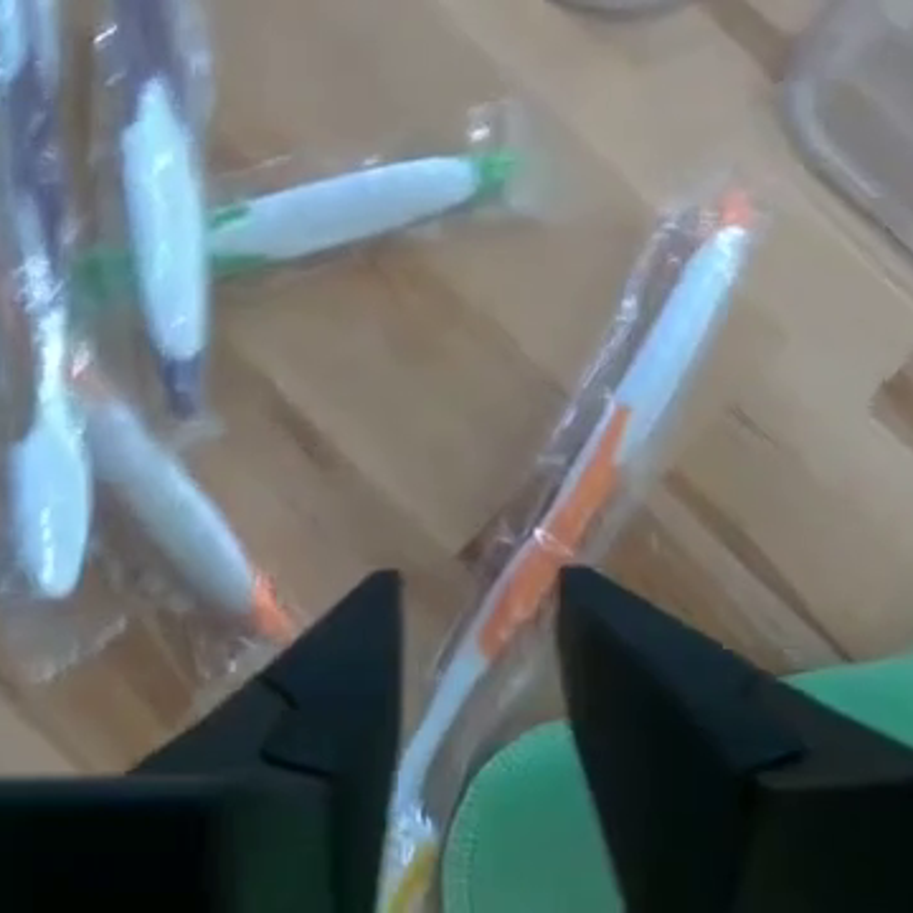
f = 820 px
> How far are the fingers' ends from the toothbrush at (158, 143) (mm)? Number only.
121
